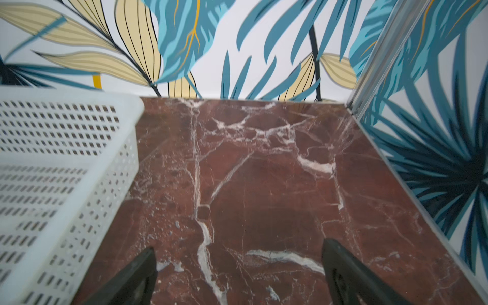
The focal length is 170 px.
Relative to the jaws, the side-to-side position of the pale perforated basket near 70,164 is 27.3 cm to the left.
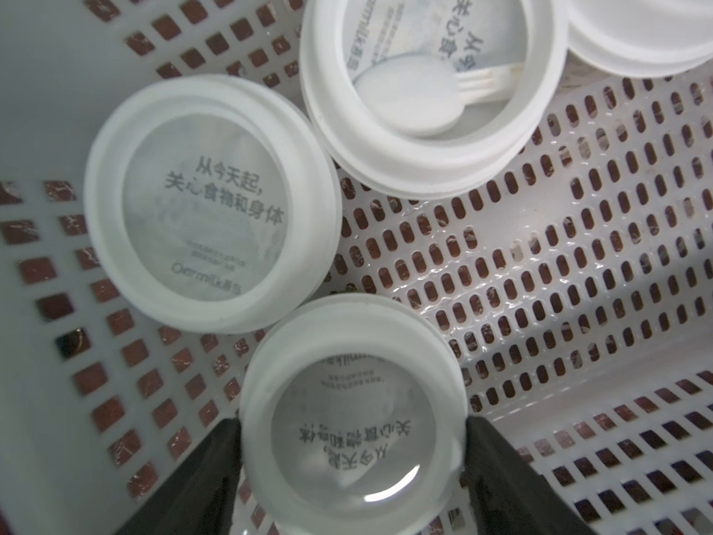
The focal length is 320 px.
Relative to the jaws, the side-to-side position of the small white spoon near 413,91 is 1.7 cm to the right.
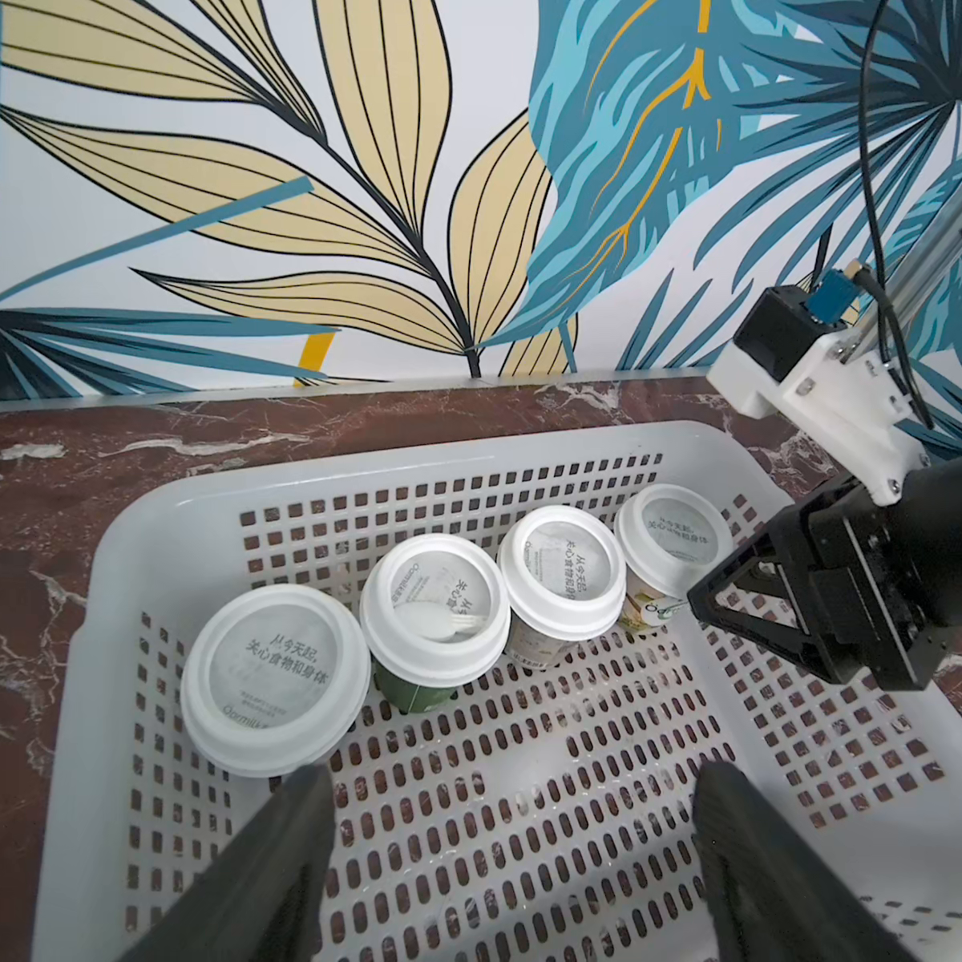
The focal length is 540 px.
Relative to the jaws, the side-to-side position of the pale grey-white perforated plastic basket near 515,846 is 0.2 cm to the right.
